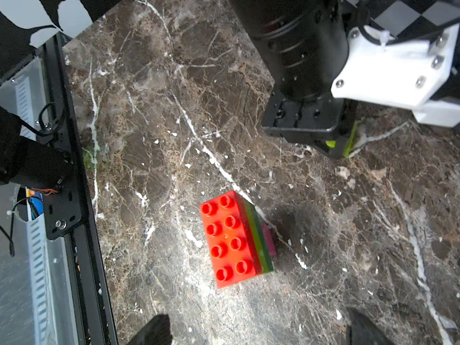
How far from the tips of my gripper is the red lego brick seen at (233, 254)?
81 millimetres, roughly.
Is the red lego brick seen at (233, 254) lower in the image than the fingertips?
No.
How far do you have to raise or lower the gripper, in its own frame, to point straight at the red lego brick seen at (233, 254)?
Go 29 millimetres down.
